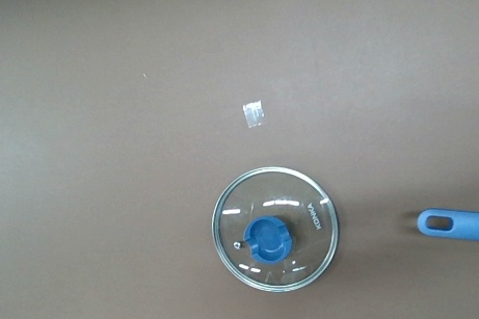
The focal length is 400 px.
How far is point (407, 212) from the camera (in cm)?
51.9
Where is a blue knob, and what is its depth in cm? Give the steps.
Position in the image: (268, 237)
Endpoints: (258, 217), (278, 260)
Apparent span = √((278 − 258)² + (260 − 217)²) = 47 px
Actual span ≈ 5.9 cm
Depth = focal length × actual span / apparent span = 400 × 5.9 / 47 = 50.2 cm
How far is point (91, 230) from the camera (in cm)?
58.8
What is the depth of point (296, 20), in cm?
50.6
